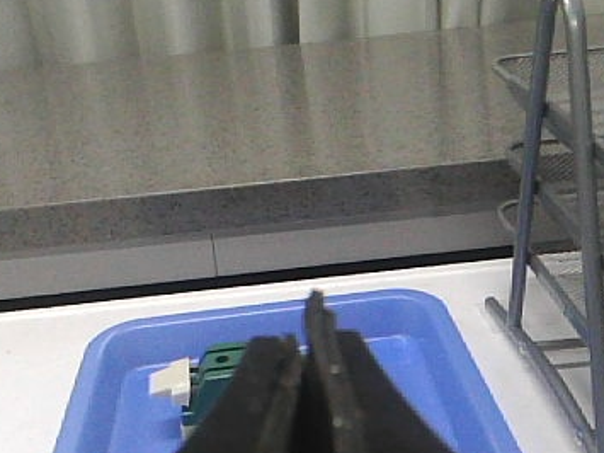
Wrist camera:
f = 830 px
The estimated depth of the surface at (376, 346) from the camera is 24.4 in.
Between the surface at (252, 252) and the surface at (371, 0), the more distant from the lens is the surface at (371, 0).
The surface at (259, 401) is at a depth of 3.9 in.
